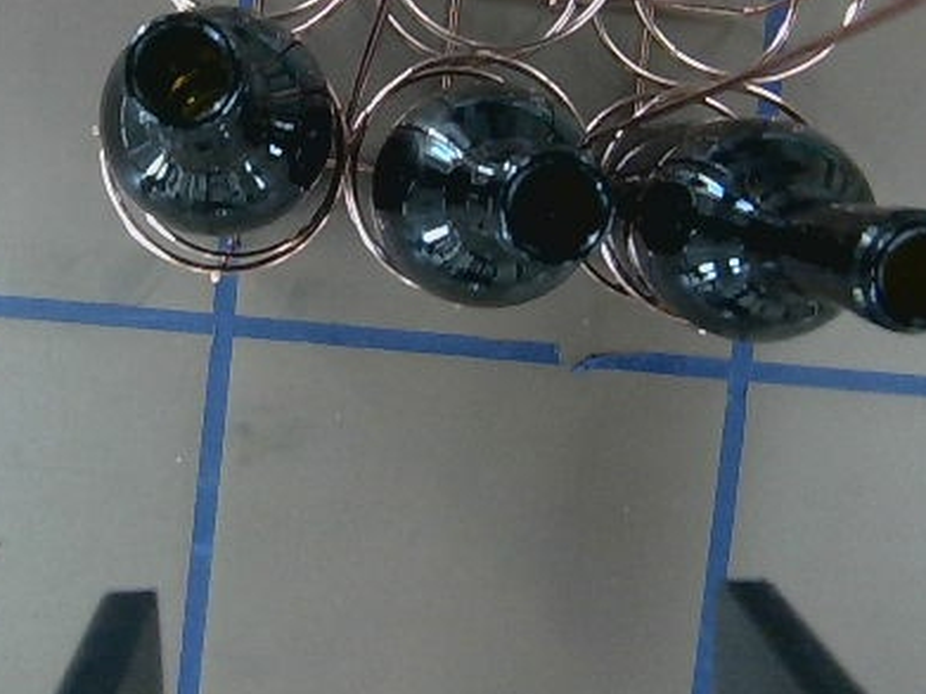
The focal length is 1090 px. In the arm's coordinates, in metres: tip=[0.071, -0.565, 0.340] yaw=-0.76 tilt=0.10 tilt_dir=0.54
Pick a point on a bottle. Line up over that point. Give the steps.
Bottle: pixel (221, 114)
Spot straight below the gripper: (360, 353)
Offset right in the image ≈ -0.037 m
Offset up in the image ≈ 0.082 m
Image right, in the arm's axes = (cos(yaw), sin(yaw)) = (cos(-0.76), sin(-0.76)) = (0.725, -0.689)
Image up, in the arm's axes = (-sin(yaw), cos(yaw)) = (0.689, 0.725)
Move = offset right * image right + offset up * image up = -0.037 * (0.725, -0.689) + 0.082 * (0.689, 0.725) = (0.030, 0.085) m
Target = tip + move = (0.071, -0.565) + (0.030, 0.085) = (0.101, -0.480) m
Length of the move = sqrt(0.030^2 + 0.085^2) = 0.090 m
Lined up to begin with (within 0.02 m)? 0.090 >= 0.02, so no
